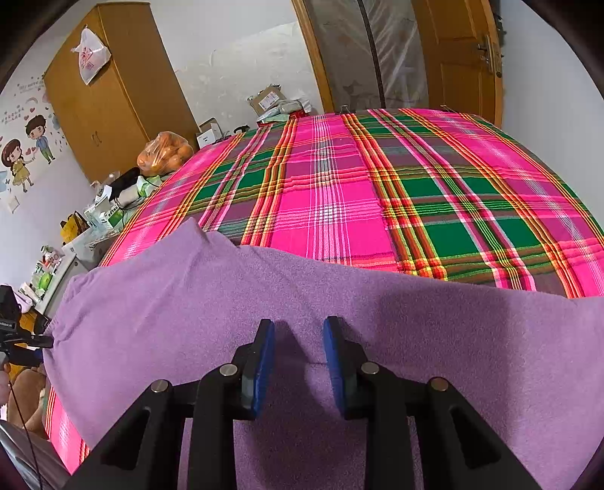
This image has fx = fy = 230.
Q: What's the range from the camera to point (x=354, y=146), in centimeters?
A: 29.2
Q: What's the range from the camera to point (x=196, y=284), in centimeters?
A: 16.0
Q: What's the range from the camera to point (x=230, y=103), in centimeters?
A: 129.8
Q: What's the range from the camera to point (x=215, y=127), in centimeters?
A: 138.1
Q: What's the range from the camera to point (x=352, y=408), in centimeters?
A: 6.1
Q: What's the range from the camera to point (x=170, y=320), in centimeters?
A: 14.8
